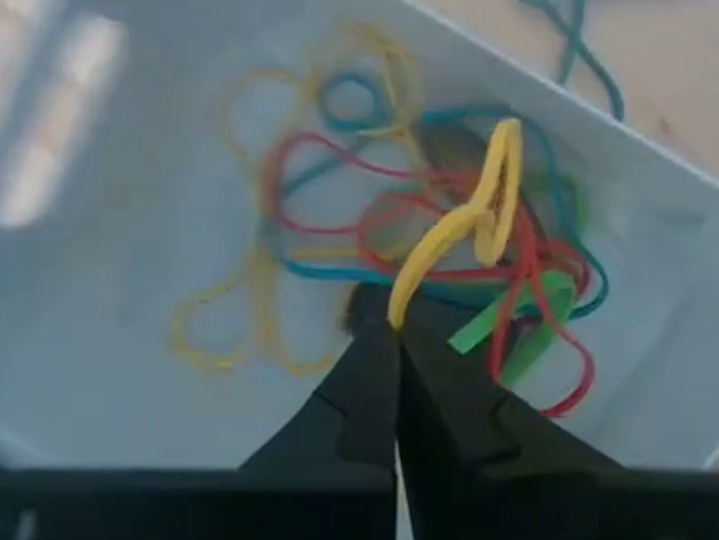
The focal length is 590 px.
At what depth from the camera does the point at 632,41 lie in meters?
0.184

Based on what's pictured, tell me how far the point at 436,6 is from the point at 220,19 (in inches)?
2.76

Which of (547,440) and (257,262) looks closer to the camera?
(547,440)

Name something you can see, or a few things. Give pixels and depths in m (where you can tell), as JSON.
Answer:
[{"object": "bin", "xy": [116, 119], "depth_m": 0.200}, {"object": "yellow rubber band", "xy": [476, 209]}]

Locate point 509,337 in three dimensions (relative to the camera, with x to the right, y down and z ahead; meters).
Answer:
(0.044, 0.020, 0.180)

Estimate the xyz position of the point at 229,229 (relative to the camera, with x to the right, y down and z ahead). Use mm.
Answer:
(-45, -14, 206)

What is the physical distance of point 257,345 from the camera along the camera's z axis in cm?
21.2

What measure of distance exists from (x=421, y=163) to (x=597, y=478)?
0.539 ft

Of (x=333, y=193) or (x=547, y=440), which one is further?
(x=333, y=193)

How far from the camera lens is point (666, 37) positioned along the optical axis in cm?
18.3

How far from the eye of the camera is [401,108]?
0.193 m

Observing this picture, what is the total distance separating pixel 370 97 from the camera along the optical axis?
19.3 cm

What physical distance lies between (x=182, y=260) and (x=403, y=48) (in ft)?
0.343

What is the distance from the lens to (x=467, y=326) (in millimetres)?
174

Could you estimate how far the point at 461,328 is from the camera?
17.7 centimetres

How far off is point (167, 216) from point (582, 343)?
0.149 m

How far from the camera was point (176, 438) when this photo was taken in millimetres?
222
